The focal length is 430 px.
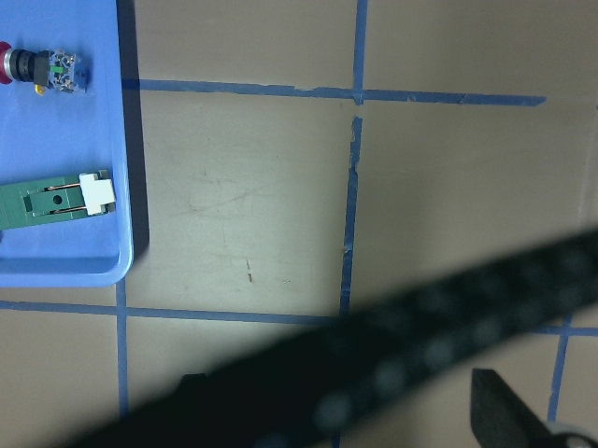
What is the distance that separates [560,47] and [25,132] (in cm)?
53.8

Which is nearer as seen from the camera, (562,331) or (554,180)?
(554,180)

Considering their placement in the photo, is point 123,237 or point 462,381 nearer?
point 123,237

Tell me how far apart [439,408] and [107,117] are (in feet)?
1.55

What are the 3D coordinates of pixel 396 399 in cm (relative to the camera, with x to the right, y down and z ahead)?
(10.7, 19.5, 48.6)

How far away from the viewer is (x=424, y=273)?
460 millimetres

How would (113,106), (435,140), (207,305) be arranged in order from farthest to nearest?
(207,305)
(435,140)
(113,106)

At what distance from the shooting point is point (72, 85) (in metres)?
0.41

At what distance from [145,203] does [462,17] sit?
0.36 meters

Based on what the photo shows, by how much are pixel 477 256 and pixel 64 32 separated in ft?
1.55

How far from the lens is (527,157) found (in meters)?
0.44

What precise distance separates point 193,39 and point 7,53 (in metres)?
0.17

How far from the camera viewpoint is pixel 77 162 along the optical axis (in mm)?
443

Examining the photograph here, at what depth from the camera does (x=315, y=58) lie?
1.391 feet

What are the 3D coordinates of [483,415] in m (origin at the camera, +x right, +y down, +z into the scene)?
(0.053, 0.056, 0.126)

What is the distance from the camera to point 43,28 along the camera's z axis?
1.385 feet

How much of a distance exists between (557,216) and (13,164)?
56.4 centimetres

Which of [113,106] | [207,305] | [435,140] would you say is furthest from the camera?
[207,305]

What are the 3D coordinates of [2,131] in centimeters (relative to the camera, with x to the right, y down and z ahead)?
(-30.5, -9.7, 43.9)

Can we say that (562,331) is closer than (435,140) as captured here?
No

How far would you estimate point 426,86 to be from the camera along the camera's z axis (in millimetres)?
427

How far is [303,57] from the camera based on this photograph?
0.42m

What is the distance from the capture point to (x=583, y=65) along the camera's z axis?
1.386ft
